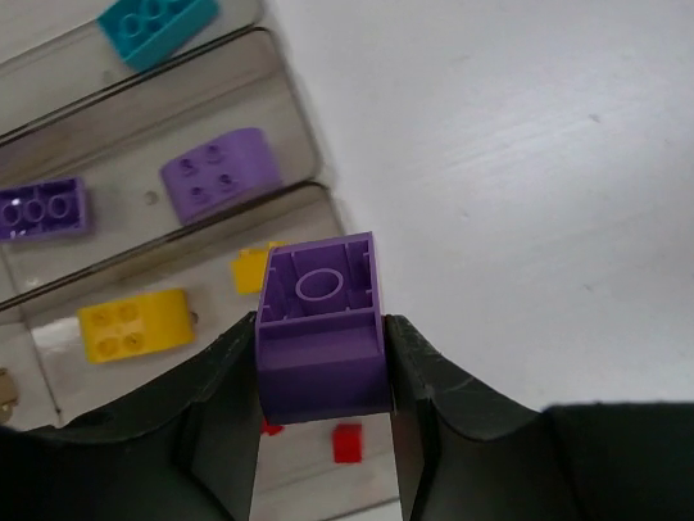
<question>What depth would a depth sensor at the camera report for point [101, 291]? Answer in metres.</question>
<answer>It's about 0.314 m away.</answer>
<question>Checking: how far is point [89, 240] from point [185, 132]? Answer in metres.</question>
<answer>About 0.092 m.</answer>
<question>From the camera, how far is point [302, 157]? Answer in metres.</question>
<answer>Approximately 0.298 m.</answer>
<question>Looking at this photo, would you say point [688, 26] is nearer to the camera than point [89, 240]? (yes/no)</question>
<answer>yes</answer>
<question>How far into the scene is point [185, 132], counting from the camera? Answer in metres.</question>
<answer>It's roughly 0.307 m from the lens.</answer>
